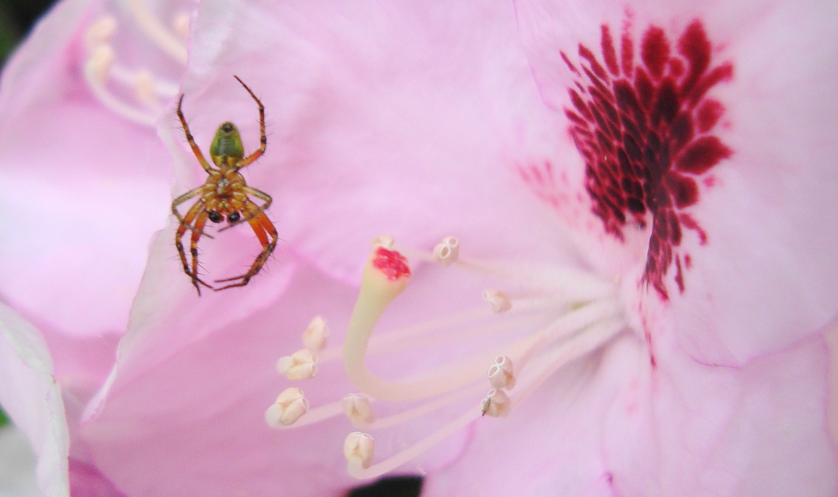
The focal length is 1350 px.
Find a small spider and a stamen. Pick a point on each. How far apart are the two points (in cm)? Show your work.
Small spider: at (225, 198), depth ≈ 10.5 cm
Stamen: at (500, 398), depth ≈ 9.4 cm
Gap across the image ≈ 2.5 cm
Depth gap = 10.5 - 9.4 = 1.1 cm
Distance = √(gap across the image² + depth gap²) = √(2.5² + 1.1²) = 2.7 cm
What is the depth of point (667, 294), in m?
0.088
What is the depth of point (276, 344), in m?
0.105
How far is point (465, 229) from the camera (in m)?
0.104
